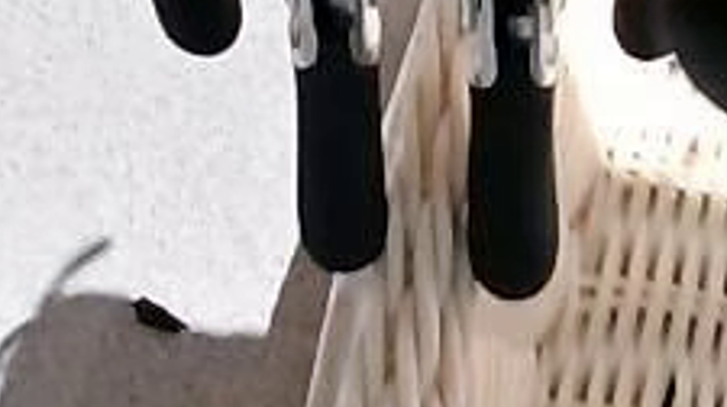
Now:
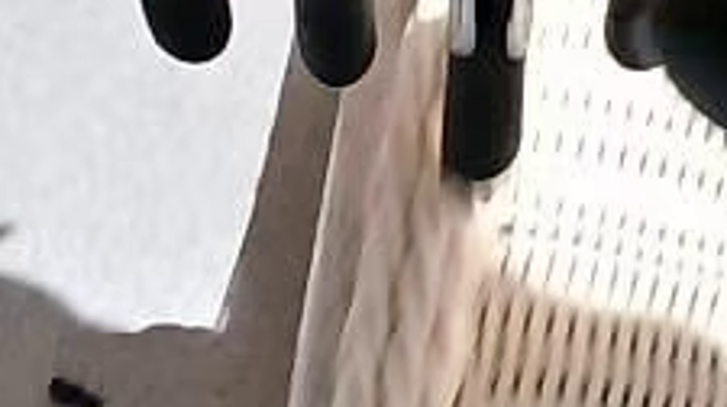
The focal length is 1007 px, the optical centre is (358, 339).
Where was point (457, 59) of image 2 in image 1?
moved
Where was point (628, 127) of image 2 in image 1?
out of view
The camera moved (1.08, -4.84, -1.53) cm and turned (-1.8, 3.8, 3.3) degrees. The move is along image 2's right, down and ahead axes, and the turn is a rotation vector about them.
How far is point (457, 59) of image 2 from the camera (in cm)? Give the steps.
In image 1: it moved, so can't triangulate
Depth: about 15.2 cm
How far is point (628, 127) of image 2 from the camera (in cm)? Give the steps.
In image 1: out of view, so can't triangulate
Depth: about 24.4 cm
